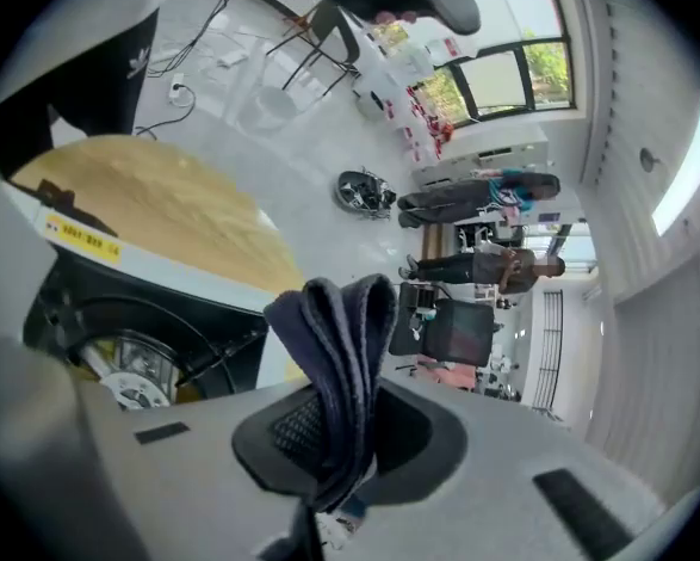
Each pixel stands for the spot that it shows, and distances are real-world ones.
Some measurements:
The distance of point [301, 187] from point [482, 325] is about 1623 millimeters.
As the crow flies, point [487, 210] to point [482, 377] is 3287 millimeters.
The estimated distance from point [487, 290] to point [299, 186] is 6591 millimeters.
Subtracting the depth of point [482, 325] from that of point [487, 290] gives 4075 millimeters.
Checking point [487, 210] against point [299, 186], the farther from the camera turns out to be point [487, 210].
